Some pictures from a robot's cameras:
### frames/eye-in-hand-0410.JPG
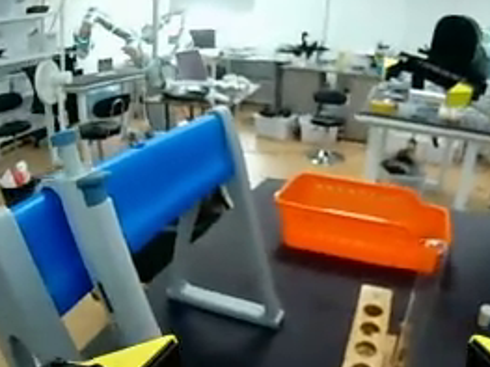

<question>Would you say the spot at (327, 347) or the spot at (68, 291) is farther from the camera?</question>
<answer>the spot at (327, 347)</answer>
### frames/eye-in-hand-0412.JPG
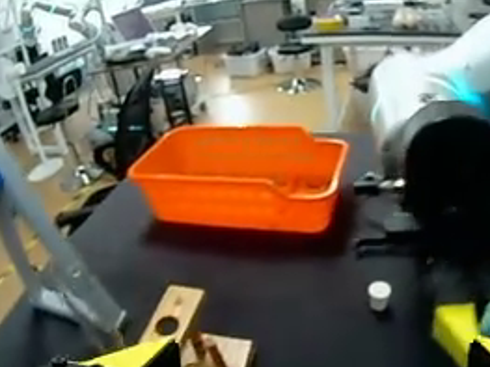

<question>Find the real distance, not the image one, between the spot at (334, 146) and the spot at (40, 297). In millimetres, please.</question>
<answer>roughly 467 mm</answer>
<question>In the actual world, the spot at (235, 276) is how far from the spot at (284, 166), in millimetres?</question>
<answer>roughly 211 mm</answer>
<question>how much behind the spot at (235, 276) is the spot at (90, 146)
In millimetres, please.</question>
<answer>roughly 2624 mm</answer>
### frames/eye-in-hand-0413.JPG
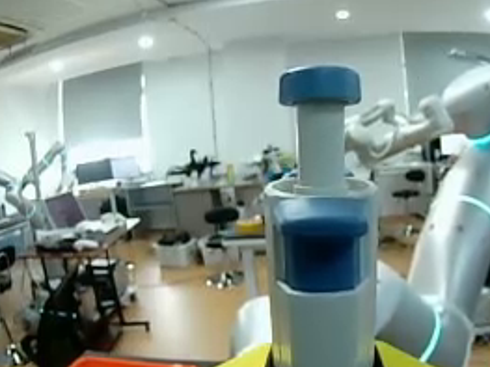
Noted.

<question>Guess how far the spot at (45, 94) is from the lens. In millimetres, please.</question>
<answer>roughly 5946 mm</answer>
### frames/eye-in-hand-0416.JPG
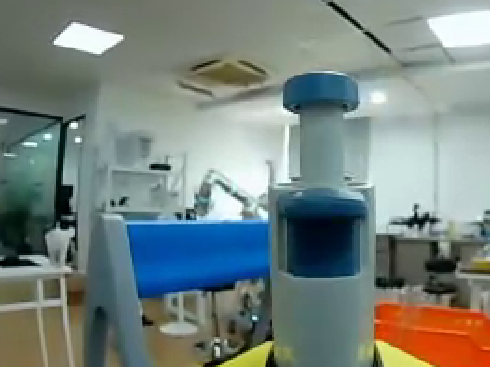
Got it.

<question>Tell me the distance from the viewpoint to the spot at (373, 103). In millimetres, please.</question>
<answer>roughly 5044 mm</answer>
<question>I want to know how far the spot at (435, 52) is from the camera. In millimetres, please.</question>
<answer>roughly 3446 mm</answer>
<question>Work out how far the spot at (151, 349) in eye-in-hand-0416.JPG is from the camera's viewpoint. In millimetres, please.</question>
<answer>roughly 2651 mm</answer>
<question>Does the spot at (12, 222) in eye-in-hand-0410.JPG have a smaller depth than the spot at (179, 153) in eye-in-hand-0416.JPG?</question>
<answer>yes</answer>
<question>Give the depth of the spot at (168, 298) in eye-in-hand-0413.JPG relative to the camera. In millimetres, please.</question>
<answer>roughly 3022 mm</answer>
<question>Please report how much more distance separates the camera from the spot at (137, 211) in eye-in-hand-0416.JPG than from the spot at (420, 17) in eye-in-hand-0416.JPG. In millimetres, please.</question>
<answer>roughly 2040 mm</answer>
